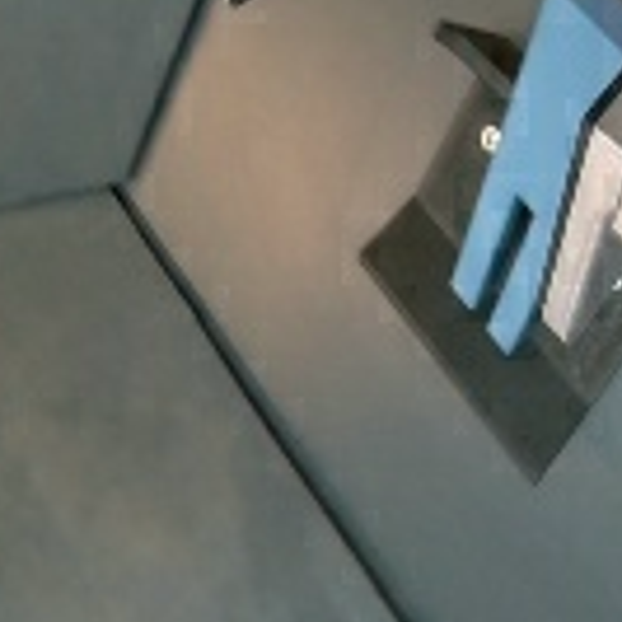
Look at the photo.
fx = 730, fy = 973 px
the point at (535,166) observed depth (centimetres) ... 27.5
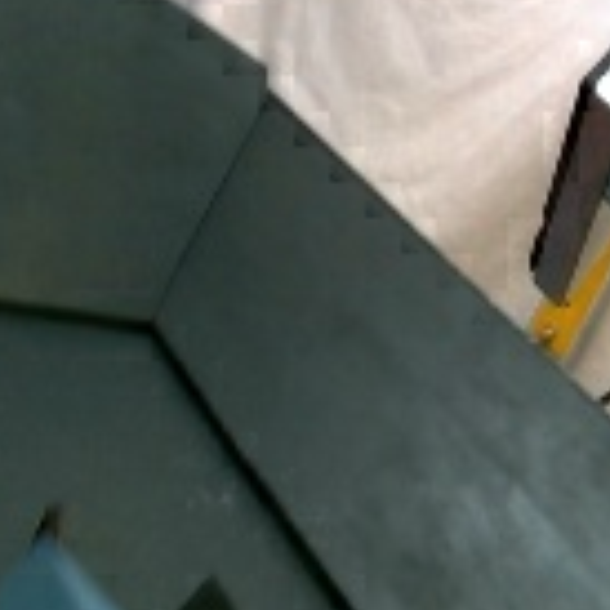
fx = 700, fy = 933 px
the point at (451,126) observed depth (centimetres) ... 66.1
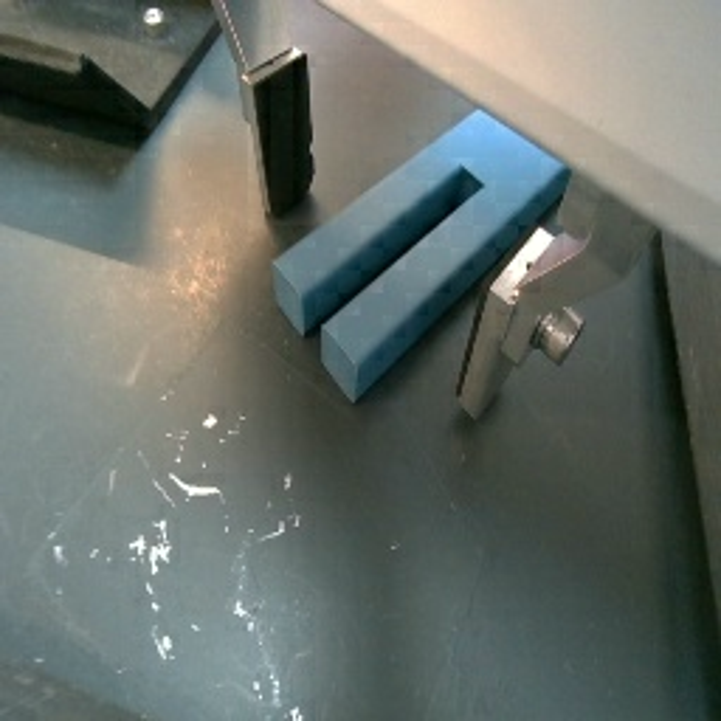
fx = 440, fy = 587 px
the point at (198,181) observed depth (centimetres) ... 17.4
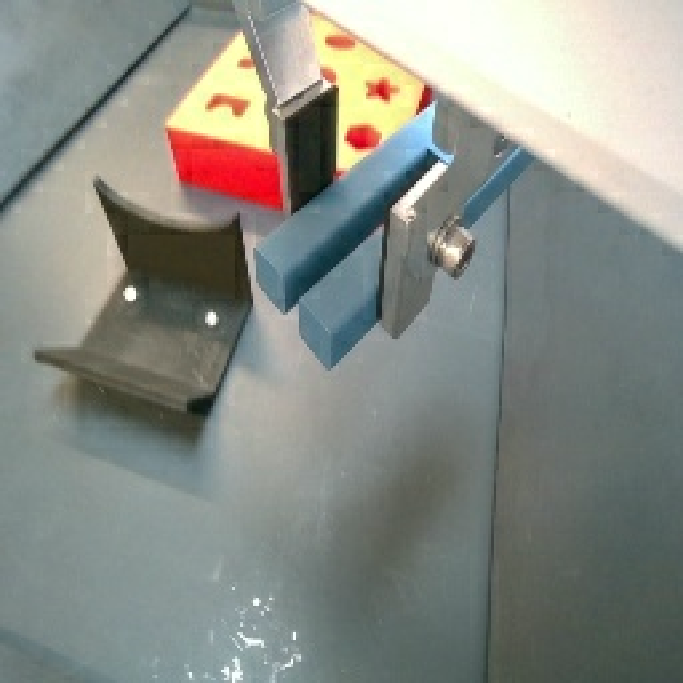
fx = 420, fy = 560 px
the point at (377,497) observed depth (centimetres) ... 27.8
